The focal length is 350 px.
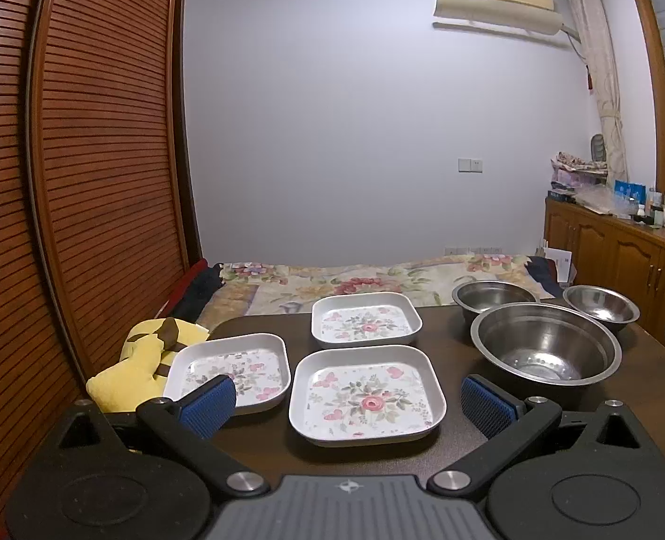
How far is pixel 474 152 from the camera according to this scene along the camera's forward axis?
209.5 centimetres

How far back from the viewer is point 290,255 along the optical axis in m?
2.401

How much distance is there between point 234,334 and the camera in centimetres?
52.4

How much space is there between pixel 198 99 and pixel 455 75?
1.707 m

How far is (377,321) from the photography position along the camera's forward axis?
51.3cm

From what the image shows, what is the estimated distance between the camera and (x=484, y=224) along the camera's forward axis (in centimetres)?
223.6

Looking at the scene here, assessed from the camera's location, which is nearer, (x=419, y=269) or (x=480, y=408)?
(x=480, y=408)

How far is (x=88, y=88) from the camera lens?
70.6cm

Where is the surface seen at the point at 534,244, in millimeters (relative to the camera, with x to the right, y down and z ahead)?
(1447, -211, 2235)

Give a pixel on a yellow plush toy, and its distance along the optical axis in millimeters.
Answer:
[145, 356], 561 millimeters

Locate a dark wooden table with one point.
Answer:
(653, 394)

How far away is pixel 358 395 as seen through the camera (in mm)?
356

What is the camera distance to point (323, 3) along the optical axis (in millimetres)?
1848

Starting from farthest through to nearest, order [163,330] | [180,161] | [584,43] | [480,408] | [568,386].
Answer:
[584,43] → [180,161] → [163,330] → [568,386] → [480,408]

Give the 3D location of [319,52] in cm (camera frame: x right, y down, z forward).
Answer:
(-10.2, -141.1, 196.3)

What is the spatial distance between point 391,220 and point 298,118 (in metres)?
0.909

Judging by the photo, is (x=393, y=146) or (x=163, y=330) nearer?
(x=163, y=330)

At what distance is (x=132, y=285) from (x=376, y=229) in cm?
163.4

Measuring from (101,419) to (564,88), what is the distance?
281.3cm
